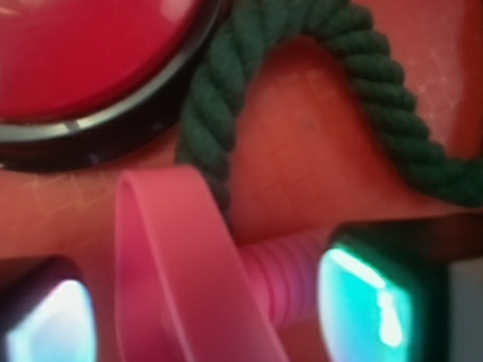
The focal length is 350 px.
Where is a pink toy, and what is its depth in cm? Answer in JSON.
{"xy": [203, 304], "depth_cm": 4.8}
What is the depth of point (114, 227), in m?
0.085
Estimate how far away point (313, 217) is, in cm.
9.1
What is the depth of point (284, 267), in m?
0.069
